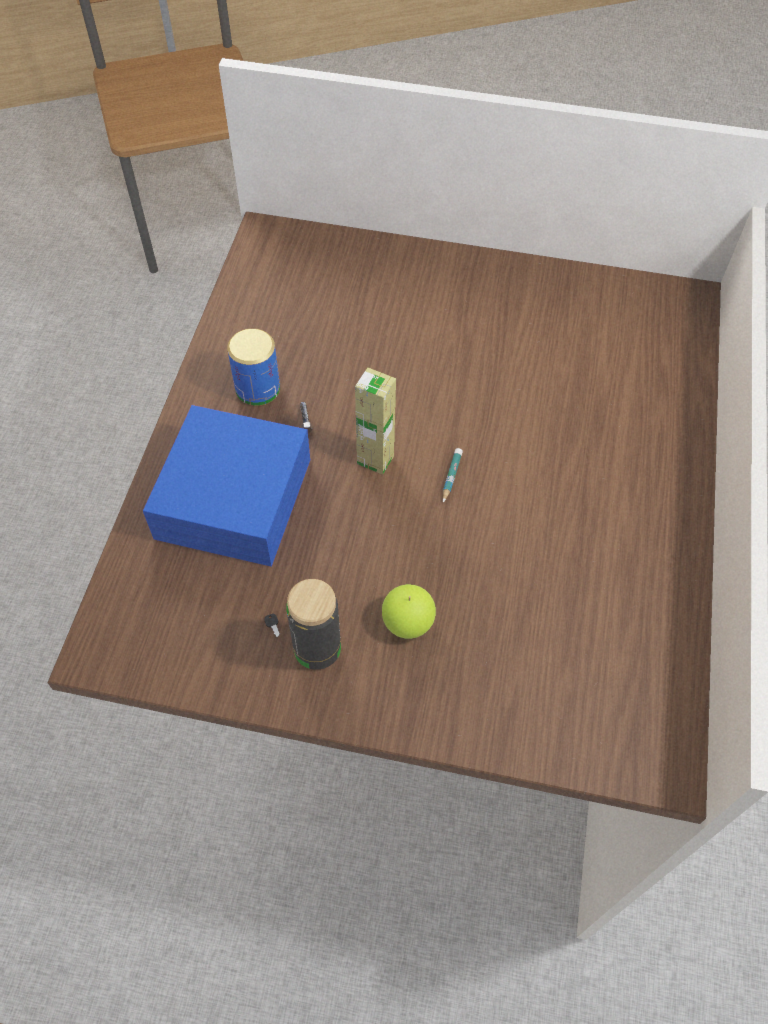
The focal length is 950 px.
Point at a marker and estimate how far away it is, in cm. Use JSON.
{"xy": [452, 473], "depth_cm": 148.1}
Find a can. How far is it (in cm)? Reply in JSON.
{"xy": [254, 366], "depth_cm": 147.8}
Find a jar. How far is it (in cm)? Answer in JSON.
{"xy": [314, 624], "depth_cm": 119.7}
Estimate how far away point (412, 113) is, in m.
1.564
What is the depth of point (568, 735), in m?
1.272
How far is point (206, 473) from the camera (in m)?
1.394
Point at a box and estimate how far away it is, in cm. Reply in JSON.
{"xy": [229, 485], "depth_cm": 138.3}
